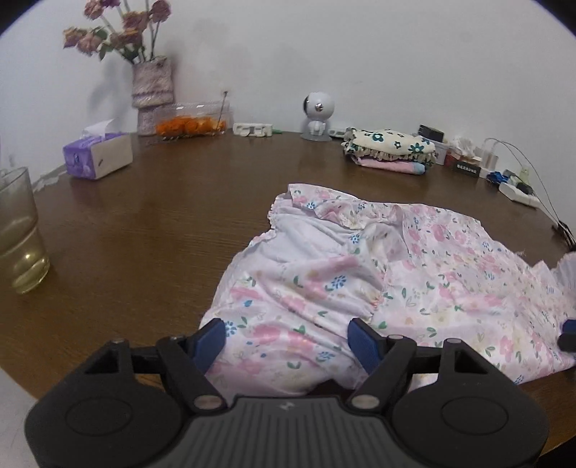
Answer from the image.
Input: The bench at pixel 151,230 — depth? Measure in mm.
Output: roughly 263mm
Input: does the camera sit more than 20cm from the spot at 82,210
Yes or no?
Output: yes
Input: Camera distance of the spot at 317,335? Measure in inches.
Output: roughly 5.7in
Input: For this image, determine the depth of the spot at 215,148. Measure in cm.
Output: roughly 52.9cm
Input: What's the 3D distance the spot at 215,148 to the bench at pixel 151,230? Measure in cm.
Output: roughly 34.0cm
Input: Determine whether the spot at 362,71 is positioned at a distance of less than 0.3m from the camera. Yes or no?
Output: no
